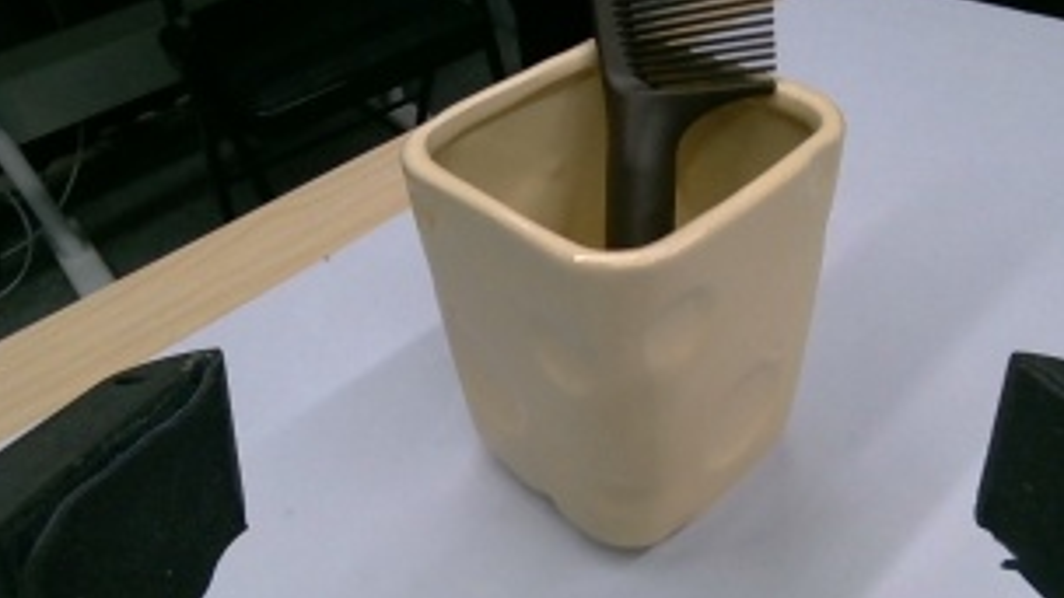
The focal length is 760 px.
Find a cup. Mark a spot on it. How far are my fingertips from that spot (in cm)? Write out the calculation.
Where the fingertips would meet: pixel (624, 388), depth ~ 11.2 cm
Cup: pixel (624, 347), depth ~ 15.4 cm
Ahead = object depth - fingertip depth = 15.4 - 11.2 = 4.2 cm
Right of the fingertips ~ 0.4 cm
Down from the fingertips ~ -0.7 cm
Straight-line distance = sqrt(ahead**2 + right**2 + down**2) = sqrt(4.2**2 + 0.4**2 + (-0.7)**2) = 4.3 cm
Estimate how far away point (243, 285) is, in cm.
36.1
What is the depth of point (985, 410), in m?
0.245
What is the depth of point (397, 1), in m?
1.118
